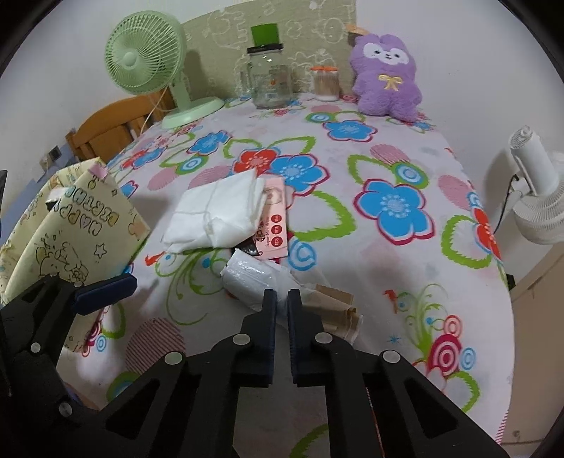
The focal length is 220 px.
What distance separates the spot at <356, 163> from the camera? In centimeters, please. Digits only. 22.5
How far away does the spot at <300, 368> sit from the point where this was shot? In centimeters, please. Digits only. 6.5
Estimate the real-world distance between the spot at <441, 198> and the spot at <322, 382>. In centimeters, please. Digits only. 21.4
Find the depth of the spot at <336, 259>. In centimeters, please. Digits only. 15.3
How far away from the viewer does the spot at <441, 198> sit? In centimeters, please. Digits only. 17.9
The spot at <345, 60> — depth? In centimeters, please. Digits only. 35.2
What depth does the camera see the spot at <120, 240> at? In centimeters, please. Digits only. 15.8
